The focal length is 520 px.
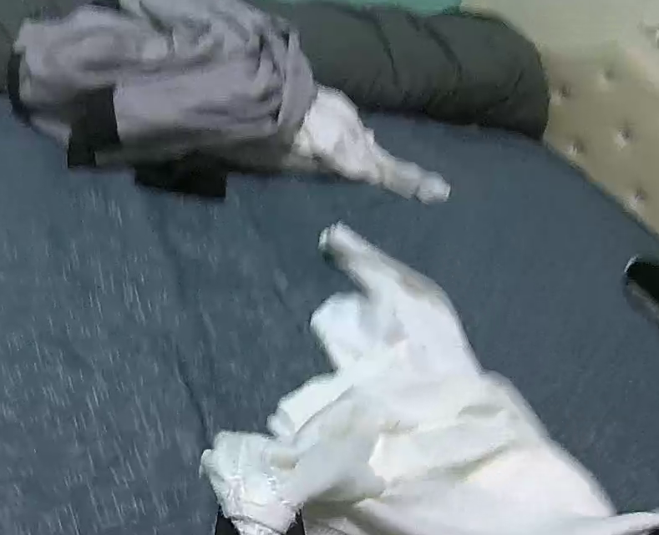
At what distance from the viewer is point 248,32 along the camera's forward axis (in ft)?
2.104

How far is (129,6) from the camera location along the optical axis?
0.649m

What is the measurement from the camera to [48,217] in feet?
1.467

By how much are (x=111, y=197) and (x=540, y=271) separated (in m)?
0.515

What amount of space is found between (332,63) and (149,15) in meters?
0.365

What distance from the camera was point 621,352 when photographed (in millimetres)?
535

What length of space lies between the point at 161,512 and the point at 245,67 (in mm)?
521

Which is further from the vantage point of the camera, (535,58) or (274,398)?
(535,58)

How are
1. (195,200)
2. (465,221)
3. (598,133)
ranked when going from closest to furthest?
1. (195,200)
2. (465,221)
3. (598,133)

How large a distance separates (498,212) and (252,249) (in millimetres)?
413

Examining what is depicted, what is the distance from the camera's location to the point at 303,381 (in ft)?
1.248

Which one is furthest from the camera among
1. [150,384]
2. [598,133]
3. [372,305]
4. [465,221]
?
[598,133]

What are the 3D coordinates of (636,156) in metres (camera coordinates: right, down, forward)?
(0.661, -0.269, 0.958)

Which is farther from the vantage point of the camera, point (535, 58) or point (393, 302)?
point (535, 58)

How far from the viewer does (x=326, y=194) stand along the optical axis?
63.3 cm

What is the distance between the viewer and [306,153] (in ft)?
2.190

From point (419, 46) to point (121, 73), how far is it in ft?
2.101

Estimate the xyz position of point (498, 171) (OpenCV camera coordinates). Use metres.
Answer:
(0.306, -0.182, 0.895)

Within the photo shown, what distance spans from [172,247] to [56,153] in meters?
0.235

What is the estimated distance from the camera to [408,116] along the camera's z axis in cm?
101.8

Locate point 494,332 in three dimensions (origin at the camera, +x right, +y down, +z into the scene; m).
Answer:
(0.161, 0.058, 0.484)

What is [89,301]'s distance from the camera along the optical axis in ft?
1.243

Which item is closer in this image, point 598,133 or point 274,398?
point 274,398
